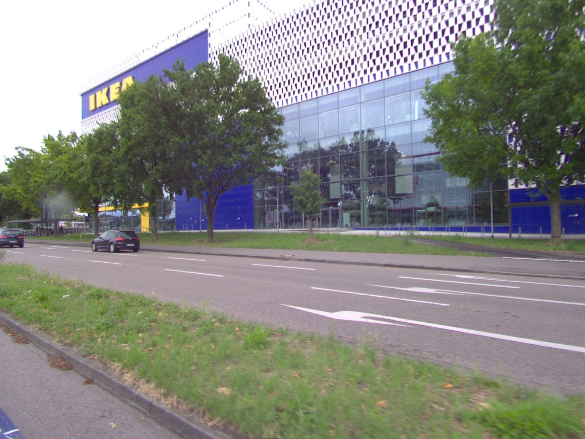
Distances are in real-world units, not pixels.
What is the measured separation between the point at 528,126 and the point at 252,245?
1661 cm

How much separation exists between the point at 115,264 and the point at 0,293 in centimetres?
768

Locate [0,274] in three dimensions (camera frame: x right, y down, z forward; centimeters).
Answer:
(-801, 147, 958)

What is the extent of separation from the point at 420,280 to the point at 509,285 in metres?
2.08

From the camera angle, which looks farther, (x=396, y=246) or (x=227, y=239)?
(x=227, y=239)

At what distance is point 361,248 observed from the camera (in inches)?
818

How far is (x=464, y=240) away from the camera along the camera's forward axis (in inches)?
909

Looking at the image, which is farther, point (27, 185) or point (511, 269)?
point (27, 185)

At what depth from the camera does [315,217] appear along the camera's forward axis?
2467cm

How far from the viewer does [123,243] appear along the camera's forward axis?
70.4 feet

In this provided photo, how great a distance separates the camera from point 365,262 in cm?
1554

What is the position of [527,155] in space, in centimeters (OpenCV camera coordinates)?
(1228, -328, 1990)

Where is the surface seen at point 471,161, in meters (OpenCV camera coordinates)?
(11.09, -3.50, 23.43)

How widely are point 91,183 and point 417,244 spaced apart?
29041 millimetres

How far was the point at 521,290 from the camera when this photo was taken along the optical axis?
8.69 meters

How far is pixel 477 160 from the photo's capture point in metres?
21.4

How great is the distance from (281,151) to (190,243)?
1112 cm

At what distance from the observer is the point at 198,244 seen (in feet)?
98.3

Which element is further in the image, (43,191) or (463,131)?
(43,191)

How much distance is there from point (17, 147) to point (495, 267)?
181ft

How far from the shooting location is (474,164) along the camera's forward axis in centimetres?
2149

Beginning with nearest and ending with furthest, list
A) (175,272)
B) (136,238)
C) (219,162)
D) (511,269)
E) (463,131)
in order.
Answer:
(175,272), (511,269), (463,131), (136,238), (219,162)

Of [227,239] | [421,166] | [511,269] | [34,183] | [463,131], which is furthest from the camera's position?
[34,183]
